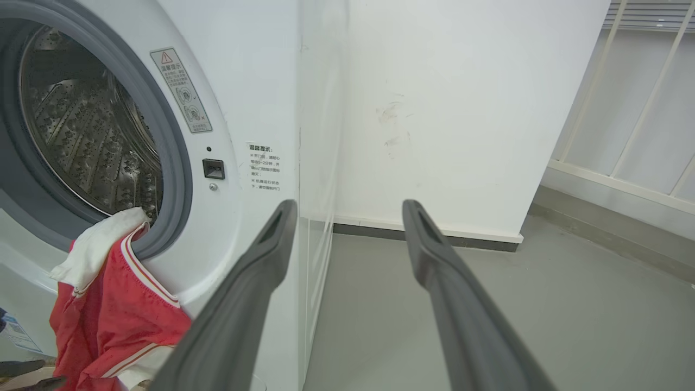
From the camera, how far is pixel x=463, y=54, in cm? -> About 75.2 centimeters
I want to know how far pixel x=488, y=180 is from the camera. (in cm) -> About 90.5 centimeters
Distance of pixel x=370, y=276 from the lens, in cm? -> About 85.4 centimeters
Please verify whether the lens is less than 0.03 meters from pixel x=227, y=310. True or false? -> False
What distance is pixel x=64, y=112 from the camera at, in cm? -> About 53.0 centimeters
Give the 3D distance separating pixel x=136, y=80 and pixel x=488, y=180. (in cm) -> About 94.9 centimeters
